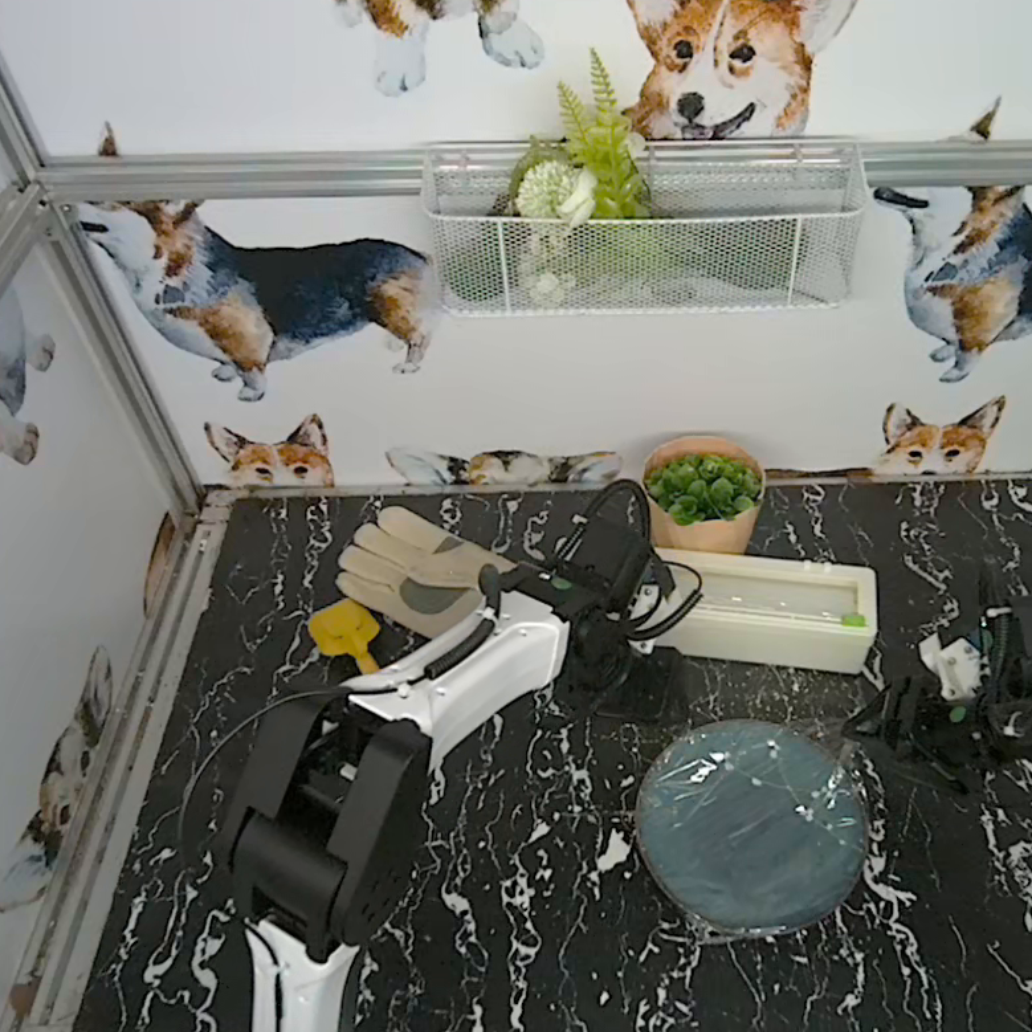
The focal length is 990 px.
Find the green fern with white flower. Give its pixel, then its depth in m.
(588, 168), 0.834 m
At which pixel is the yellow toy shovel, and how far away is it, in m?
(343, 628), 1.089 m
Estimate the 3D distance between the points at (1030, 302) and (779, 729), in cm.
55.4
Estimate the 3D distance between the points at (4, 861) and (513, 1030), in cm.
49.5
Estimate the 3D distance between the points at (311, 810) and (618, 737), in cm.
49.4
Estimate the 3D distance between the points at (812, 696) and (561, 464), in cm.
44.3
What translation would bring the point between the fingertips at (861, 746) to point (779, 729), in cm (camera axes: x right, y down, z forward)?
-7.1, -0.9, 4.5
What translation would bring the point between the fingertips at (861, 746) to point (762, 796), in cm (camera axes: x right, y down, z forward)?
-9.1, 5.2, 1.8
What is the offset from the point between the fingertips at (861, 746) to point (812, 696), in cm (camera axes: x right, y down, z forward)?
-2.5, -3.4, 11.0
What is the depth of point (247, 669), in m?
1.072
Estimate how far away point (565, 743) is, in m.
1.012
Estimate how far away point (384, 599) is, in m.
1.130
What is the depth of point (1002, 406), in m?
1.210
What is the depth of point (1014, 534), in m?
1.194
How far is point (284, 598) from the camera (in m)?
1.137
